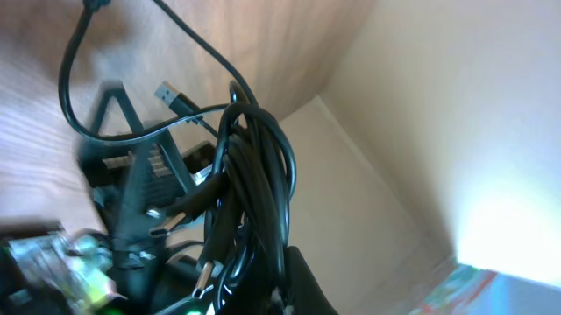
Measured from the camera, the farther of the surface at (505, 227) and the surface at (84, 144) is the surface at (505, 227).
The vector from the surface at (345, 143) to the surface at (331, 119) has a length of 9.8 cm.
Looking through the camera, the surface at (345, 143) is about 100.3 cm away.
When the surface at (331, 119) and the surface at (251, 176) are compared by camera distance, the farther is the surface at (331, 119).
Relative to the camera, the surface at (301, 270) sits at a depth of 7.2 cm.
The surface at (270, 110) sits 78.5 cm from the camera.
